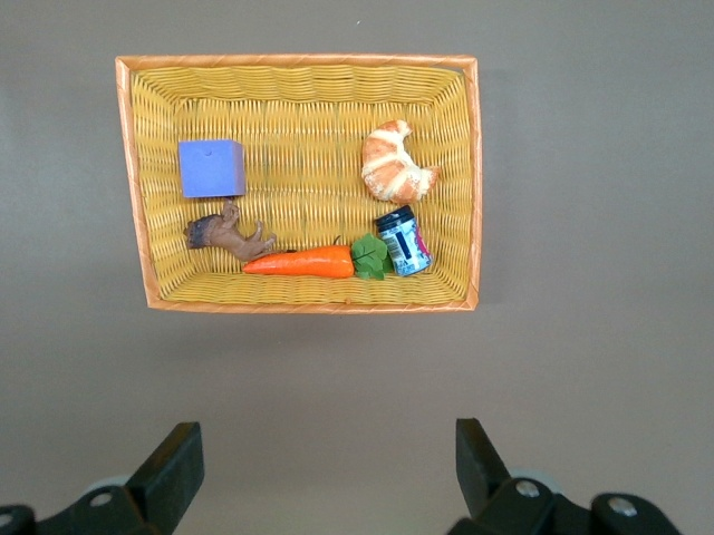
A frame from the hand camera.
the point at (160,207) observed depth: 514 mm
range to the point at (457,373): 590 mm
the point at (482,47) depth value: 521 mm
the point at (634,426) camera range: 603 mm
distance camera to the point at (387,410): 598 mm
